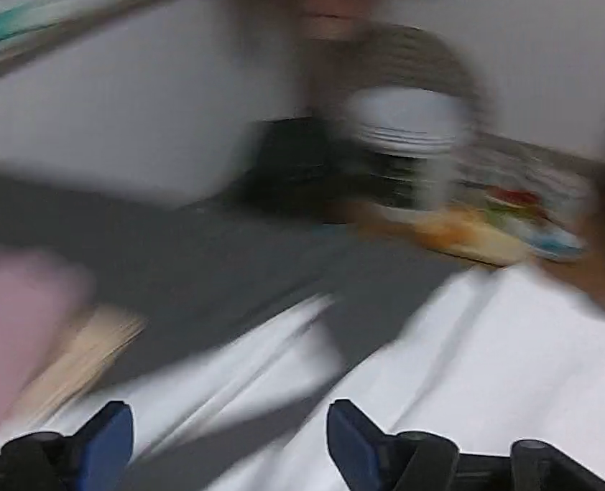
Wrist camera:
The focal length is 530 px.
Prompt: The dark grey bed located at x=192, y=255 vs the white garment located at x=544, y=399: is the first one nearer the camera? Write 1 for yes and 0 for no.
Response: 0

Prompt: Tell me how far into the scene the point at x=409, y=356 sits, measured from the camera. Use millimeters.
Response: About 356 millimeters

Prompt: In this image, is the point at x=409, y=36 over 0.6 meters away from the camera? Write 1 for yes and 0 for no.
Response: 1

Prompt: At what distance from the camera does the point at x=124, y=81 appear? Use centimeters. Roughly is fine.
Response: About 102 centimeters

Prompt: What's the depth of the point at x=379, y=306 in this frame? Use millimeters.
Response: About 412 millimeters

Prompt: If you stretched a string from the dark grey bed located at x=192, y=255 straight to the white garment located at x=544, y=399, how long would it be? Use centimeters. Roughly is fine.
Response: About 32 centimeters

